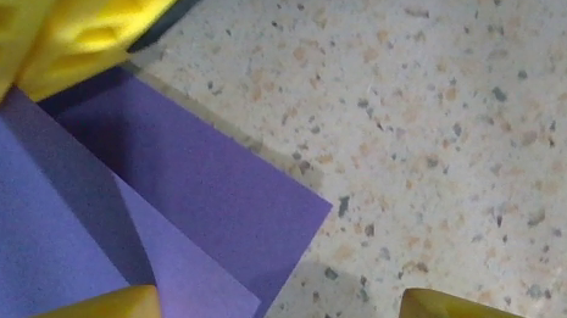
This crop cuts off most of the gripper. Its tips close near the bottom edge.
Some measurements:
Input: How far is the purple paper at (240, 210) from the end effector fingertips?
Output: 0.040 m
